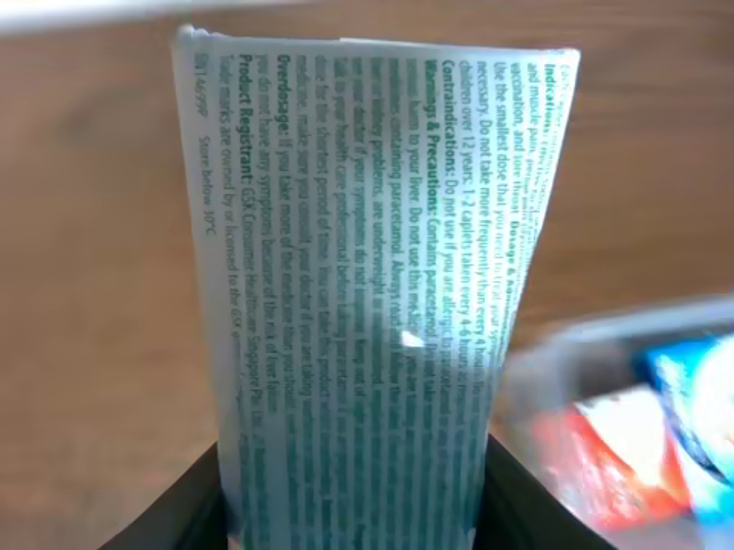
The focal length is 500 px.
- For this image, determine the depth of the container at (568, 344). Roughly is fine. Write numbers in words.
- Thirty-six centimetres.
- Guess how far the point at (277, 246) is from the lens. Roughly is fine. Write numbers in words.
- Six centimetres.
- From this vantage point, how far off is the point at (0, 181)? Roughly is fine. Write numbers in words.
- Thirty-three centimetres.
